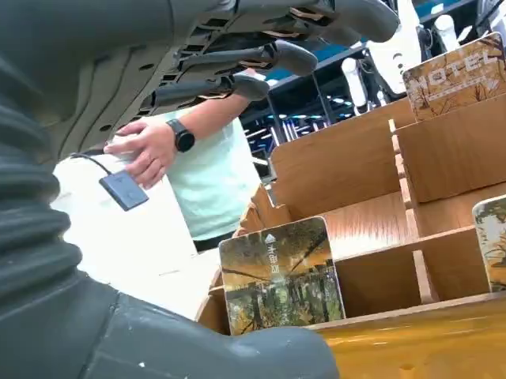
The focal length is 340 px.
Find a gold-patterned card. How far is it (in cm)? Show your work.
Location: (458, 78)
Endpoints: (449, 52), (467, 104)
Apparent size = sqrt((467 - 449)^2 + (104 - 52)^2) = 55 px
Real size: about 3.2 cm
Distance from the camera = focal length * real size / apparent size = 340 * 3.2 / 55 = 19.8 cm
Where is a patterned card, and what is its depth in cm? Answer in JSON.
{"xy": [277, 266], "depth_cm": 14.6}
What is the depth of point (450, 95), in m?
0.197
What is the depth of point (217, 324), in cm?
15.4
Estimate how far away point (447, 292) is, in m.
0.130
